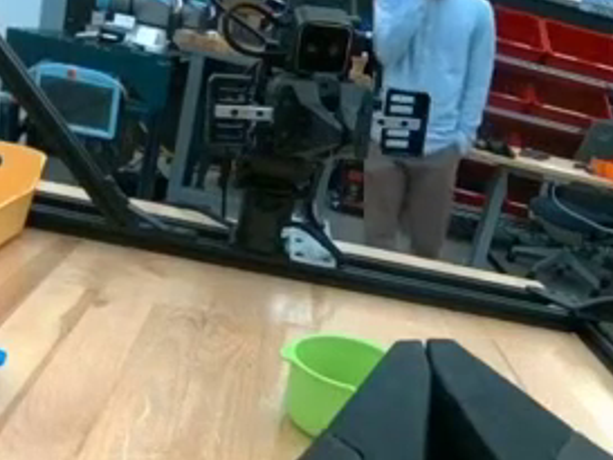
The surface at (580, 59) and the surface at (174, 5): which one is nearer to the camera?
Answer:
The surface at (174, 5).
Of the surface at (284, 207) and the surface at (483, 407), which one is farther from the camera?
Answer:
The surface at (284, 207).
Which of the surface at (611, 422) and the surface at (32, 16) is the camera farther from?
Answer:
The surface at (32, 16).
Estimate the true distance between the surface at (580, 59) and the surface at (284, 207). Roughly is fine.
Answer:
4563 millimeters.
